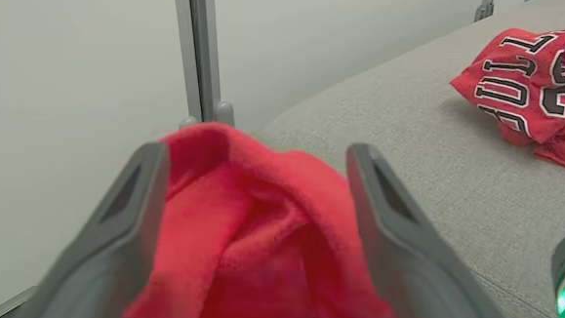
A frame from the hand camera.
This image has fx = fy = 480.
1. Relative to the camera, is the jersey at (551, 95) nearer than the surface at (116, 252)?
no
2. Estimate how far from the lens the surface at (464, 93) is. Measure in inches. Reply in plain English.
Relative to the camera, the surface at (464, 93) sits at a depth of 20.7 in.
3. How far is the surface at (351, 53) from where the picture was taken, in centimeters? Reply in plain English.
The surface at (351, 53) is at a depth of 108.3 cm.
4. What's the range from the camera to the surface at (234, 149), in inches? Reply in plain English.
The estimated depth of the surface at (234, 149) from the camera is 5.0 in.
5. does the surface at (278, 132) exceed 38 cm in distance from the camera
yes
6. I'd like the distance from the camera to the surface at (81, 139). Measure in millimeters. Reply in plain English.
Along the camera's viewing axis, the surface at (81, 139) is 688 mm out.
